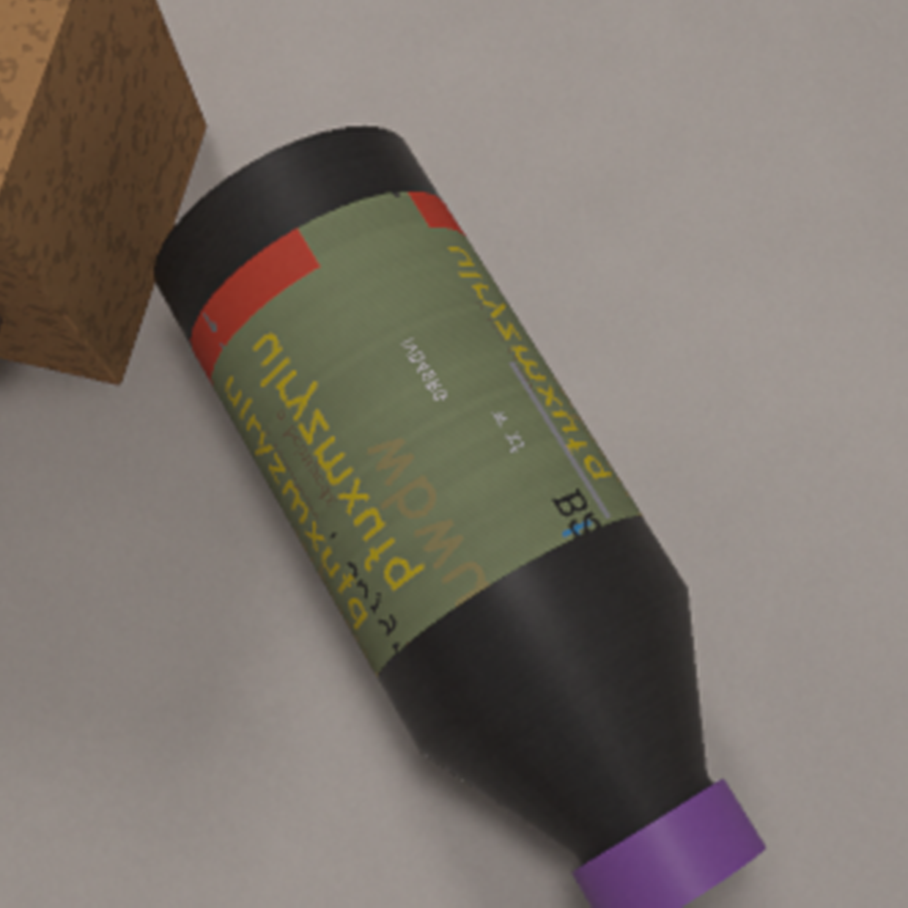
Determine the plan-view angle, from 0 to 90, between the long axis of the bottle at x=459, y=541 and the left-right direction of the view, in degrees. 60
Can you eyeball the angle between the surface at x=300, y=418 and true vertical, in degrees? 51
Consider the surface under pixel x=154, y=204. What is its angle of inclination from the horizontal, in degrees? 90
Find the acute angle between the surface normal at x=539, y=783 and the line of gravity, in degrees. 49
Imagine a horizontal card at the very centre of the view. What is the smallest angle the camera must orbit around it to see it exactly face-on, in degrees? 16
